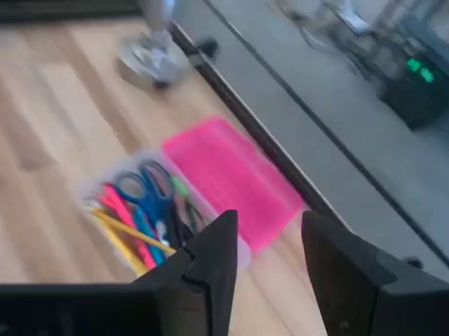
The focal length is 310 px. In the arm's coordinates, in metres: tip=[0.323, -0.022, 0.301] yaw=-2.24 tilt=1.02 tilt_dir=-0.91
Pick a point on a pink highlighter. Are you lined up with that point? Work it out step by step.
Pink highlighter: pixel (111, 200)
Where the gripper would land if it went straight down: (153, 333)
Offset right in the picture ≈ -0.081 m
Offset up in the picture ≈ 0.151 m
Picture right, in the arm's axes = (cos(yaw), sin(yaw)) = (cos(-2.24), sin(-2.24)) = (-0.620, -0.784)
Picture up, in the arm's axes = (-sin(yaw), cos(yaw)) = (0.784, -0.620)
Move = offset right * picture right + offset up * picture up = -0.081 * (-0.620, -0.784) + 0.151 * (0.784, -0.620) = (0.169, -0.030) m
New position = tip + move = (0.323, -0.022) + (0.169, -0.030) = (0.492, -0.052) m
Length of the move = sqrt(0.169^2 + (-0.030)^2) = 0.172 m
Lined up (within 0.02 m)? 0.172 >= 0.02, so no
